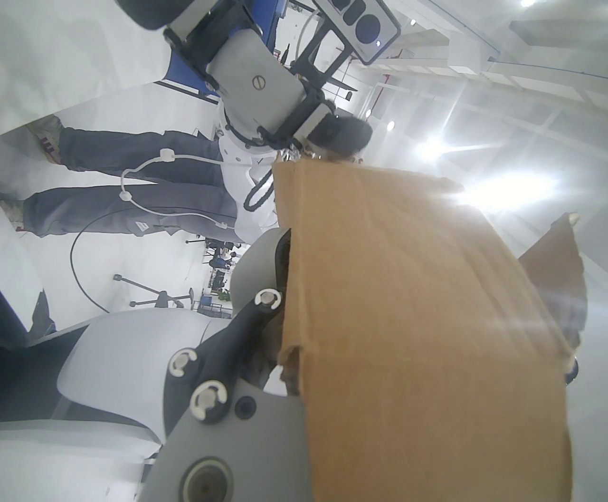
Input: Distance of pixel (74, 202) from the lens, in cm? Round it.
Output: Its depth is about 79 cm.
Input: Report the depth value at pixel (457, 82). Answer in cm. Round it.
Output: 476 cm, roughly.
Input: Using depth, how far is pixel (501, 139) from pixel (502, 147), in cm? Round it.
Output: About 17 cm, straight-line.
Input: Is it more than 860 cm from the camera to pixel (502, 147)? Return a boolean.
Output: false
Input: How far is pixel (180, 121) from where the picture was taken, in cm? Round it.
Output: About 226 cm.
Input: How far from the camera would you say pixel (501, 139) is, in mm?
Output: 4042 mm, roughly.
